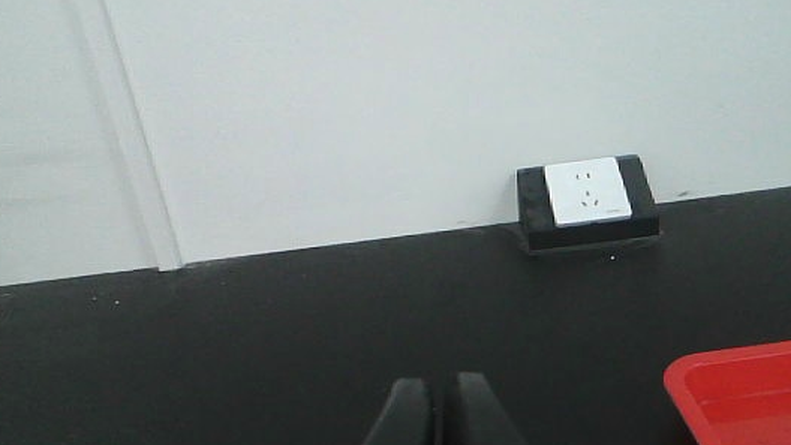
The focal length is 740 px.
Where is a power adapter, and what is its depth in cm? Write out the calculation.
Pixel: (592, 203)
Edges: (520, 213), (651, 195)
Apparent span = √((651 - 520)² + (213 - 195)²) = 132 px
Actual span ≈ 14.8 cm
Depth = focal length × actual span / apparent span = 740 × 14.8 / 132 = 83.0 cm
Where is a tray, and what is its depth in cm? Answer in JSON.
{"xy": [775, 412], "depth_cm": 53.5}
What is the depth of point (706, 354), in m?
0.56
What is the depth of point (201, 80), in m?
0.83
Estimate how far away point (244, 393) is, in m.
0.64
